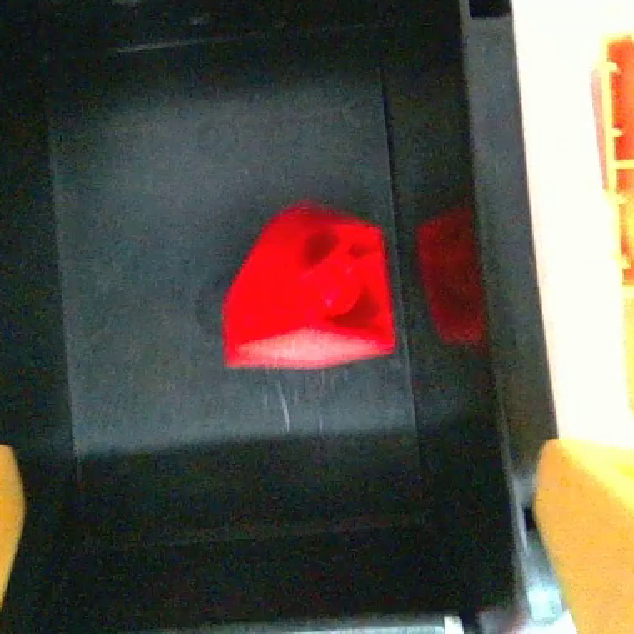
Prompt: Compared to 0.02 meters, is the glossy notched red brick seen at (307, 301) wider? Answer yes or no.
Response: yes

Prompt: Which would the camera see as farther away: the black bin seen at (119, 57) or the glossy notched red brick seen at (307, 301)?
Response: black bin

